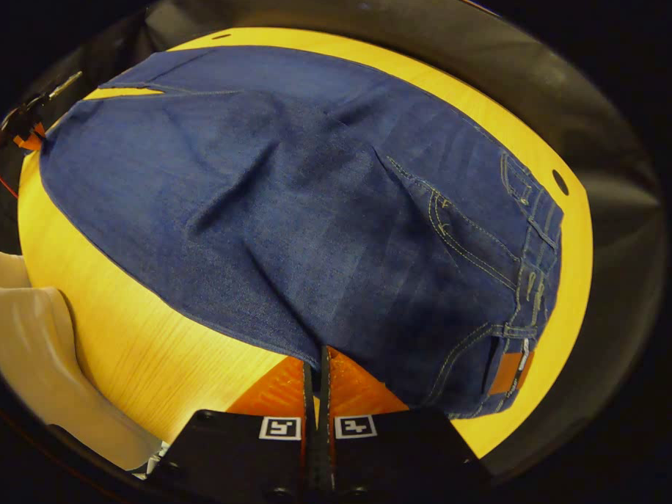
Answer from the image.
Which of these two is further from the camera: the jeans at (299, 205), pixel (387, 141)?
Pixel (387, 141)

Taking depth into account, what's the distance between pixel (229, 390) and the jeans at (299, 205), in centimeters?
Approx. 15.5 cm

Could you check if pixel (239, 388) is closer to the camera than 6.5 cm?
No

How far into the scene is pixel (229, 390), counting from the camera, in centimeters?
Approx. 12.7 cm

